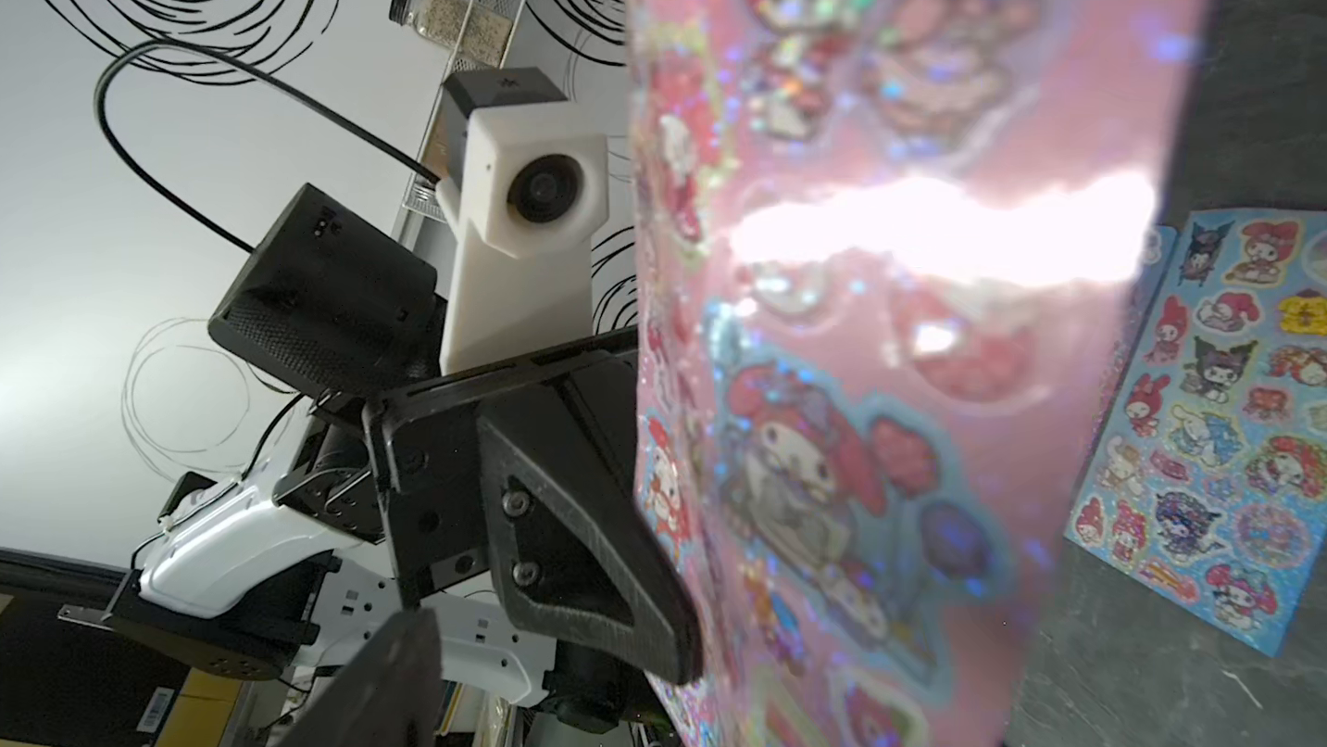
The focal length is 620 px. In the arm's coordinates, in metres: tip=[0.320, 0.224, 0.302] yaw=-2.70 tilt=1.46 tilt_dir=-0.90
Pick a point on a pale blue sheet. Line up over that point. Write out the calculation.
Pale blue sheet: at (1257, 436)
Going straight down, the gripper lands: below the picture
Error right in the picture ≈ 0.011 m
Error up in the picture ≈ 0.124 m
Picture right, in the arm's axes = (cos(yaw), sin(yaw)) = (cos(-2.70), sin(-2.70)) = (-0.904, -0.427)
Picture up, in the arm's axes = (-sin(yaw), cos(yaw)) = (0.427, -0.904)
Move = error right * picture right + error up * picture up = 0.011 * (-0.904, -0.427) + 0.124 * (0.427, -0.904) = (0.043, -0.117) m
New position = tip + move = (0.320, 0.224) + (0.043, -0.117) = (0.363, 0.107) m
Distance to move = sqrt(0.043^2 + (-0.117)^2) = 0.125 m
Lined up to begin with (within 0.02 m)? 0.125 >= 0.02, so no
